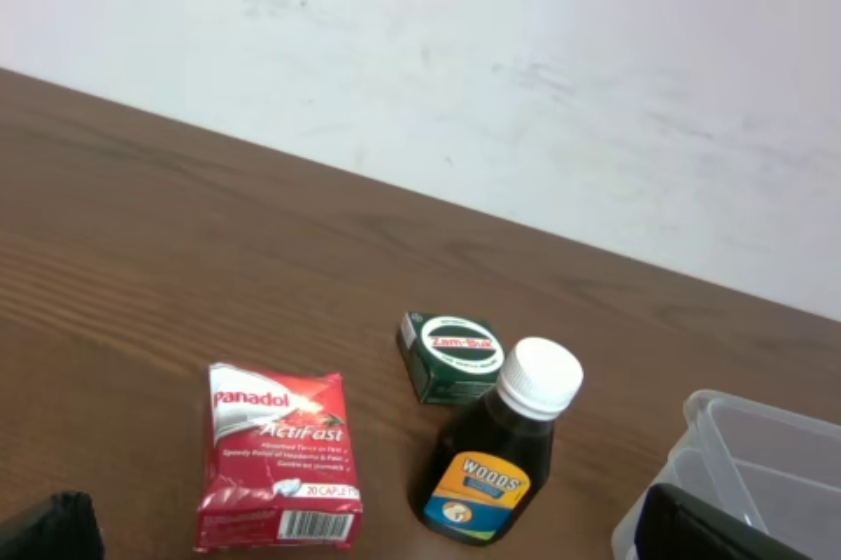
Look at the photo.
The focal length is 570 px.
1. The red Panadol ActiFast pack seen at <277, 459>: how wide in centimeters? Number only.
6
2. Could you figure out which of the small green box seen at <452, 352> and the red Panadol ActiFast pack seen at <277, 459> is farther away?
small green box
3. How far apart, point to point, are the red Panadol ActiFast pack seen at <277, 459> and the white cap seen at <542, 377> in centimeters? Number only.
12
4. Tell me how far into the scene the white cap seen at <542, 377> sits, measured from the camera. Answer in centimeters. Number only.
22
